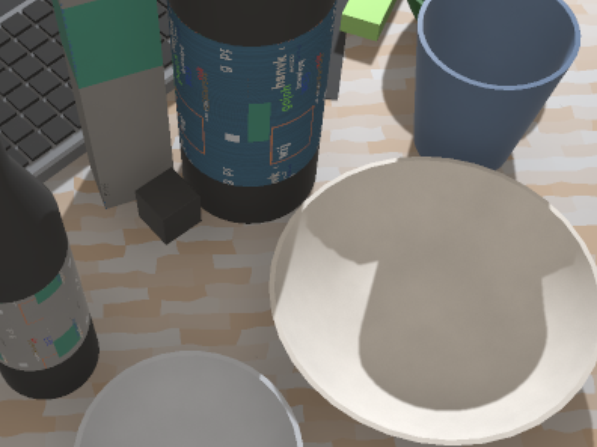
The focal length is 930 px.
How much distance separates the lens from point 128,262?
575 millimetres

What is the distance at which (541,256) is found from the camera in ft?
1.87

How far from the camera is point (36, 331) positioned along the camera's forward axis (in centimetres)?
45.5

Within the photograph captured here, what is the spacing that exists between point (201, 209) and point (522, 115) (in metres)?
0.20

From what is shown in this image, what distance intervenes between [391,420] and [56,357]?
18.3cm

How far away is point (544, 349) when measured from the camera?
0.54 meters

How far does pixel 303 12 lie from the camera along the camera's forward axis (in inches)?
18.14

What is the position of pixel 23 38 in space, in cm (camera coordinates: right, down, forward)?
(-19.2, -12.9, 65.1)

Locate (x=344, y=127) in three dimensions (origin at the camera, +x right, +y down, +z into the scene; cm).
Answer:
(3.0, -6.4, 64.3)

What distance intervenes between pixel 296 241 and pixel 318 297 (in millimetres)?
36

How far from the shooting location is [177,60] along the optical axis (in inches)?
20.00

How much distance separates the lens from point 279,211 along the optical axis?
593mm

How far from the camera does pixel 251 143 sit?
0.53 metres
